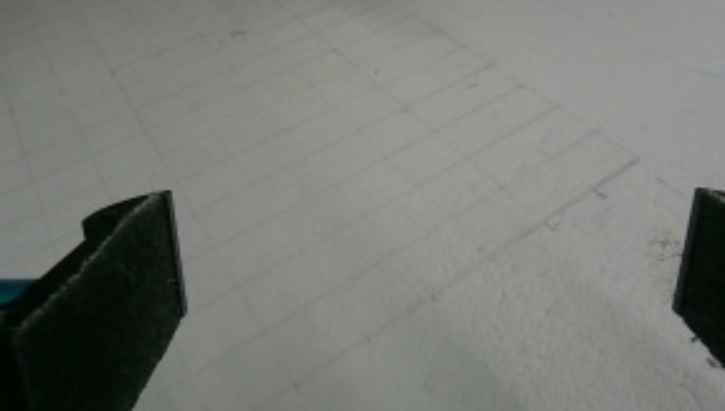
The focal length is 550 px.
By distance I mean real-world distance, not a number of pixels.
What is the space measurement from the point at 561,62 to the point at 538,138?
0.176ft

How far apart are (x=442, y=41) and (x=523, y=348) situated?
16.0 centimetres

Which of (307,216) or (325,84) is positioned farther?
(325,84)

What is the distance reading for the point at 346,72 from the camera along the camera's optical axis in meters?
0.25

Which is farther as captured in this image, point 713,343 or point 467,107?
point 467,107

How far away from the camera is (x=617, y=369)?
0.15m

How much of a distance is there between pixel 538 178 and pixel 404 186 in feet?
0.16

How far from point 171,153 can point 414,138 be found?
0.10 meters

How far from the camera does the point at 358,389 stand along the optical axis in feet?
0.49

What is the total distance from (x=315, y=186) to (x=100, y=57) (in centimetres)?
15.8

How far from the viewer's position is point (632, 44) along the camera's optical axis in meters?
0.25

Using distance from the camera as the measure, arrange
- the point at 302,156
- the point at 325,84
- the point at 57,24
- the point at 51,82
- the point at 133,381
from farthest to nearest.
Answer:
the point at 57,24
the point at 51,82
the point at 325,84
the point at 302,156
the point at 133,381

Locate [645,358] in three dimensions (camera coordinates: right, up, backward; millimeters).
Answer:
(77, -42, -149)

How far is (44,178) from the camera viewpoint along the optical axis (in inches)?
8.76

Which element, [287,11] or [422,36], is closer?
[422,36]

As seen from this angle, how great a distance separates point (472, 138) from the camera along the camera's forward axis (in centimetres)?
21.4

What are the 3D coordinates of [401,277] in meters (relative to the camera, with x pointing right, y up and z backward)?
(0.012, -0.023, -0.174)

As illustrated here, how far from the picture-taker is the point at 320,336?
163mm

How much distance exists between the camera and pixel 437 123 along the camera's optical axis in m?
0.22

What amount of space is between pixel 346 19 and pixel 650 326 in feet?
0.67

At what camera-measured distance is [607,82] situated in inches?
9.01

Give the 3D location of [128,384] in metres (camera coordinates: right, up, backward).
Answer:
(-0.033, -0.025, -0.079)

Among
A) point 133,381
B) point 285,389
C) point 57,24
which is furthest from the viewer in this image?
point 57,24
